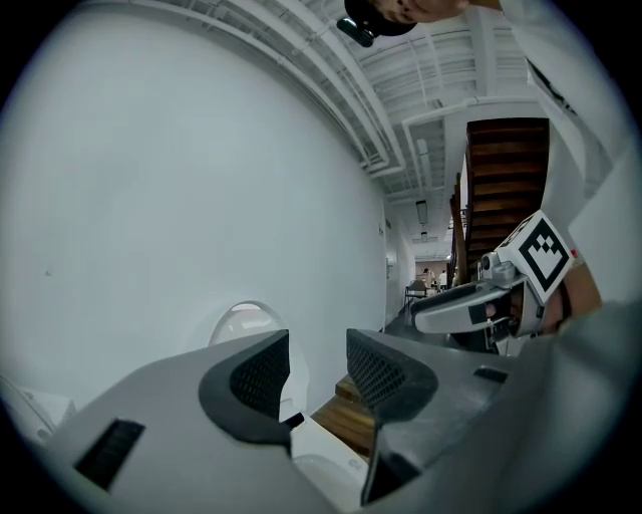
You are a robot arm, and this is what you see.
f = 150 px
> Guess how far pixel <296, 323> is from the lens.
roughly 30.5 in
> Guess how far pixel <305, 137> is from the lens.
roughly 36.7 in
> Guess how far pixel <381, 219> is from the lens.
roughly 85.8 in
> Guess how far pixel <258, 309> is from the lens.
roughly 22.5 in
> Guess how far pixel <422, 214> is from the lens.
roughly 115.8 in
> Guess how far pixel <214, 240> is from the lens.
roughly 19.5 in
